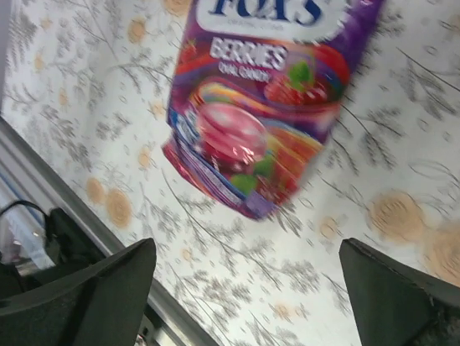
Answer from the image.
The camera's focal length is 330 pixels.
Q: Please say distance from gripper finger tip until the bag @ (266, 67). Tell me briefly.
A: Straight-line range from the fingertips to the bag @ (266, 67): 100 mm.
